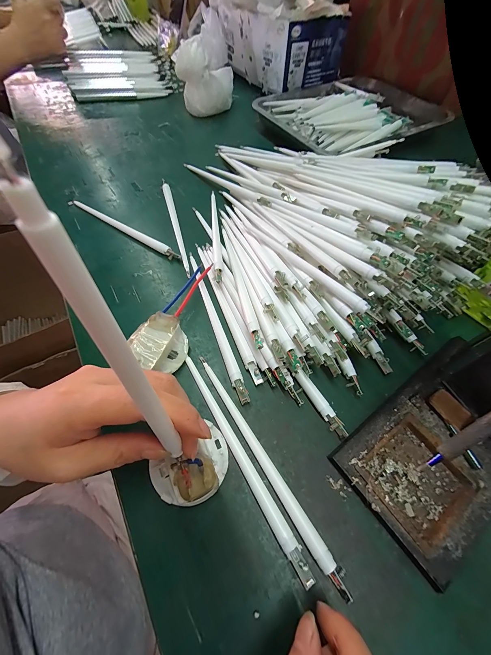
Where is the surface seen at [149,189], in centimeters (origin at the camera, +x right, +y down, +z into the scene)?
(-15.2, -21.8, 41.3)

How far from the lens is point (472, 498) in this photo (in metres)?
0.198

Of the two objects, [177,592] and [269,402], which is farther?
[269,402]

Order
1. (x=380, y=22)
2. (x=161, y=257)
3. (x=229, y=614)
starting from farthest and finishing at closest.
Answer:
(x=380, y=22) > (x=161, y=257) > (x=229, y=614)

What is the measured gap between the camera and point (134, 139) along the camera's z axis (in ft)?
1.639

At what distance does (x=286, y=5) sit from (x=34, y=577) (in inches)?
37.79

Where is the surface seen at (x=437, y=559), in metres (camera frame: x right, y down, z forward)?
(0.132, 0.160, 0.180)

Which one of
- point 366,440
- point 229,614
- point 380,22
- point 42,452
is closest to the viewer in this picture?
point 42,452

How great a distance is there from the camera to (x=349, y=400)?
0.819 ft

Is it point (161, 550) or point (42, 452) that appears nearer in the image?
point (42, 452)

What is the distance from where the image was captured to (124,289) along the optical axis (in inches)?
12.12

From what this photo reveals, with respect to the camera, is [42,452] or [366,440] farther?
[366,440]

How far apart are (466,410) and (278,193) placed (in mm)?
319

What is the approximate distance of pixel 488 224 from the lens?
0.854 ft

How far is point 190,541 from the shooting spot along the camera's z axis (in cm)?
18.8

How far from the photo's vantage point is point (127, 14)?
0.940 metres

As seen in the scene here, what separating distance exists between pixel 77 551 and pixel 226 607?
21.8cm

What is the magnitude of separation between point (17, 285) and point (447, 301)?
3.895 feet

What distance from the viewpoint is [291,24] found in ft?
1.628

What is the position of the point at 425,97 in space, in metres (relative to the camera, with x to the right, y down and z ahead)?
(0.379, -0.484, 0.548)

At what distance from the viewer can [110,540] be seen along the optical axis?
12.32 inches

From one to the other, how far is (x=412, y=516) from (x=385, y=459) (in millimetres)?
40

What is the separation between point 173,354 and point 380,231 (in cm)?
25.2
